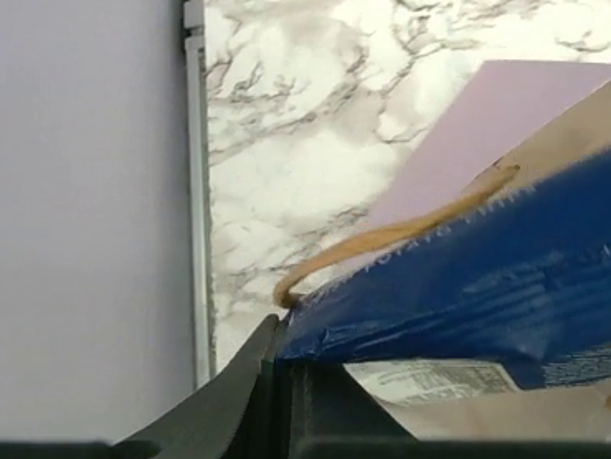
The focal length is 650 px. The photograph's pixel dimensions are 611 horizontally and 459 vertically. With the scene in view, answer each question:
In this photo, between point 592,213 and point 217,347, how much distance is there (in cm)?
41.3

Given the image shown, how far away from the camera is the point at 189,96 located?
518 millimetres

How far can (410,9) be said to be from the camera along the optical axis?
0.440m

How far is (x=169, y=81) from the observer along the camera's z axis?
510mm

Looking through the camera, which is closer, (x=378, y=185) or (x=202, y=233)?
(x=378, y=185)

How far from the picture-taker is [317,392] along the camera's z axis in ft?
0.310

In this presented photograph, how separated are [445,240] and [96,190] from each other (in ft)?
1.163

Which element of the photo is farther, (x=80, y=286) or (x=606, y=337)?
(x=80, y=286)

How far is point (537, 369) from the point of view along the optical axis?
10.0cm

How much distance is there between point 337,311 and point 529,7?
0.365 m

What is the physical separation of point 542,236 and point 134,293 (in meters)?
0.390

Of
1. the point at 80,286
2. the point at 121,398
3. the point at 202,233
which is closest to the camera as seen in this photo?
the point at 80,286

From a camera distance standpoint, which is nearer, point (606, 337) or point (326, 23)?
point (606, 337)

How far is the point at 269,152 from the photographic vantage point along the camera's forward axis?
18.63 inches

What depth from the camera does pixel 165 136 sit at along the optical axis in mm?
502

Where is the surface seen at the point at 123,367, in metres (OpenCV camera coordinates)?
(-0.121, 0.092, 0.429)

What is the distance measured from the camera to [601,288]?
0.092m

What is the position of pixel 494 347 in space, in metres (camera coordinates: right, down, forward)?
(0.029, 0.018, 0.097)

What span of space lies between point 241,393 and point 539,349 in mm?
45

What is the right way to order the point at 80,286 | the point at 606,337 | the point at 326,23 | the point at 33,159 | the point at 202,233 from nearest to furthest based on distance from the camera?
the point at 606,337, the point at 33,159, the point at 80,286, the point at 326,23, the point at 202,233

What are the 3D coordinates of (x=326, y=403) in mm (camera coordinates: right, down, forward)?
(3, 24, 90)

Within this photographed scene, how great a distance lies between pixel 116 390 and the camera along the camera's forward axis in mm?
422

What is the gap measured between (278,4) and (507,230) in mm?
419
